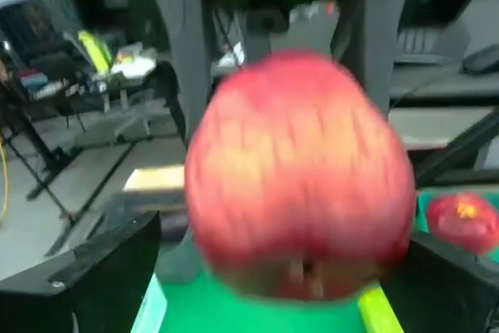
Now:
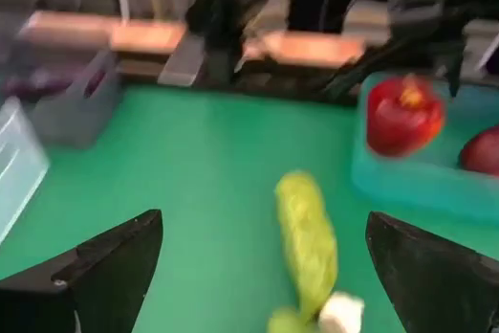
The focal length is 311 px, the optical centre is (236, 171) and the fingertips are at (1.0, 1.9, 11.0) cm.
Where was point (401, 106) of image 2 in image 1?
[460, 218]
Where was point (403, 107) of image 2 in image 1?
[463, 219]
